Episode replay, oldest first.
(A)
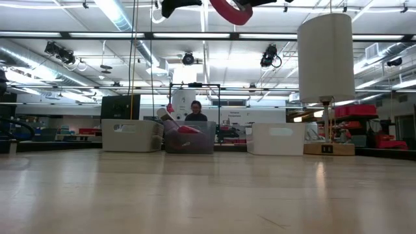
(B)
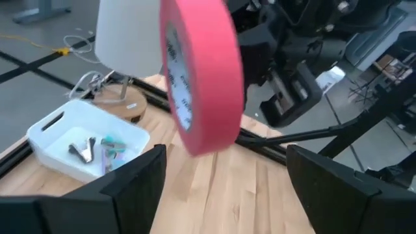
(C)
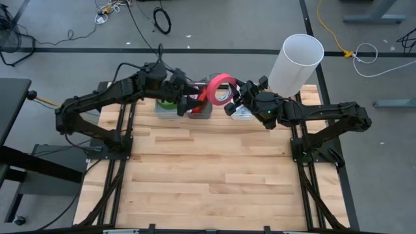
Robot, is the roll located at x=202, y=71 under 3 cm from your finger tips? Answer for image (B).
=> No.
